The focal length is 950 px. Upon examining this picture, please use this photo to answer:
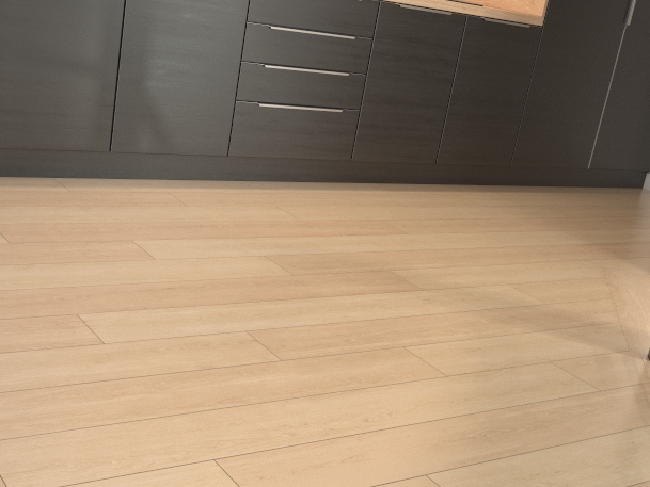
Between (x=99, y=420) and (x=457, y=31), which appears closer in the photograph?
(x=99, y=420)

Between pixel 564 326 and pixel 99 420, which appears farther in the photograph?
pixel 564 326

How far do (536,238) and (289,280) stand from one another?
144cm

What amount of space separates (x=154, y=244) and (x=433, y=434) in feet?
4.16

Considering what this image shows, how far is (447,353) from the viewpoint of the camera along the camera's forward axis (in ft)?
8.15

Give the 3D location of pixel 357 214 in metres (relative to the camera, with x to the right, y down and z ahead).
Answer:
(0.13, -0.11, 3.75)

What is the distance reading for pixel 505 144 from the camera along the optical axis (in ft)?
15.4

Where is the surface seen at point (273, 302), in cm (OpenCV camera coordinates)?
(-14, 16, 263)

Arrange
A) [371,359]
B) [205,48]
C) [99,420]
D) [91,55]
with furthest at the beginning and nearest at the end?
1. [205,48]
2. [91,55]
3. [371,359]
4. [99,420]

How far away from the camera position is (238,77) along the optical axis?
3.75 metres

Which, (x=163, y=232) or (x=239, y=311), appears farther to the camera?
(x=163, y=232)

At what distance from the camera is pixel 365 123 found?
4.16 meters

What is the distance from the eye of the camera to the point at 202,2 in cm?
355

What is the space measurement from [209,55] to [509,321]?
1598mm

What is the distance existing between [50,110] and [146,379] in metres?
1.64

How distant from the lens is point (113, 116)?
351 cm

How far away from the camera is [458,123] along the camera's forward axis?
4.47 metres

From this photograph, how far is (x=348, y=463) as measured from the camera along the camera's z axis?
1836 mm

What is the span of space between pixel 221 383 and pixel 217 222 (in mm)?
1291

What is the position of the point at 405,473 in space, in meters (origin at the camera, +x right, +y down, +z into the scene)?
(0.16, 0.45, 1.83)

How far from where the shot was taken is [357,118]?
4130 mm

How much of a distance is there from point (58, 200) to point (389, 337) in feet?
4.41

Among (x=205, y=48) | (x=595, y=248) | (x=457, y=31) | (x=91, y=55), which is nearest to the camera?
(x=91, y=55)
